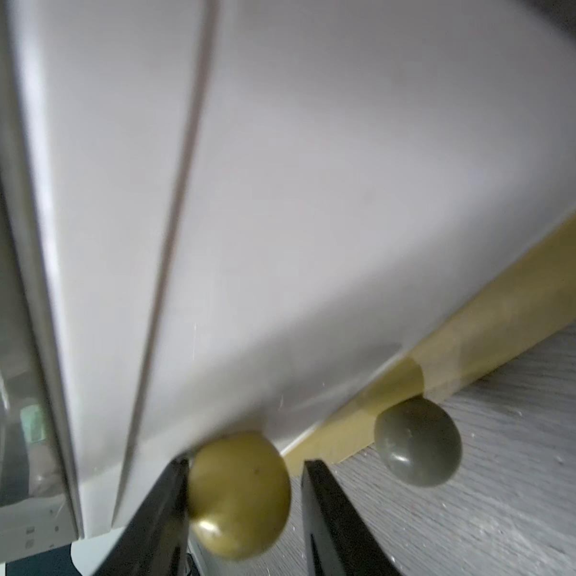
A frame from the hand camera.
[request] A person faces the camera. To push the yellow knob at pixel (x=237, y=474) toward the grey knob at pixel (x=417, y=437), which way should they slide it, their left or right?
[reply] left
[request] Sweeping your gaze from the left side of the picture, which of the yellow knob at pixel (x=237, y=474) or the grey knob at pixel (x=417, y=437) would you notice later?
[reply] the grey knob
